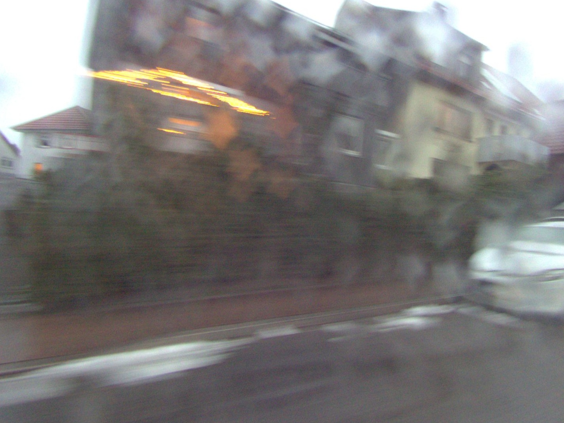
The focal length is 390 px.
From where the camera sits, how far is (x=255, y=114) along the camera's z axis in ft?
23.1

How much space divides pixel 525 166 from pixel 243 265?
9.48m

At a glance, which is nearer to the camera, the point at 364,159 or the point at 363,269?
the point at 363,269

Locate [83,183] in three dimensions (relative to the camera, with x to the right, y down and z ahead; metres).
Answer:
(-2.77, -0.37, 5.53)

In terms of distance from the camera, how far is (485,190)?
10.0 m

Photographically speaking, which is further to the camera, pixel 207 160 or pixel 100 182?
pixel 207 160

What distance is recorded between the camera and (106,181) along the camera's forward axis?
5.71 m

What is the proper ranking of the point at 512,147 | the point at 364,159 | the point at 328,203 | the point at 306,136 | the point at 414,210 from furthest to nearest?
the point at 512,147, the point at 364,159, the point at 306,136, the point at 414,210, the point at 328,203

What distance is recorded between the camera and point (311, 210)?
710 cm

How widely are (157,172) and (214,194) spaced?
915mm

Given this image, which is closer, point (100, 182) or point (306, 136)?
point (100, 182)

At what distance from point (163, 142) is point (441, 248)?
6.50m

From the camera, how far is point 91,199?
5.34 meters

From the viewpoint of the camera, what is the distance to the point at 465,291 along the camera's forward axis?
6105 millimetres

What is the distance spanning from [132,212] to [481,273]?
536 centimetres

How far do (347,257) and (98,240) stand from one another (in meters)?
4.46

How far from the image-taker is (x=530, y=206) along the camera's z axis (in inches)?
437

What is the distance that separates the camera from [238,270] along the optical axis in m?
6.39

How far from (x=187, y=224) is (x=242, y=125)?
205 cm

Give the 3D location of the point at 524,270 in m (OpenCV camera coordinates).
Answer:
(3.55, 0.84, 5.58)

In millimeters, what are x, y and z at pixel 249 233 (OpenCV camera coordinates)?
(-528, 342, 6406)

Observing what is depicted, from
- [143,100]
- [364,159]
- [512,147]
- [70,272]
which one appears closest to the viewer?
[70,272]

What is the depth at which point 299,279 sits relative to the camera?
278 inches
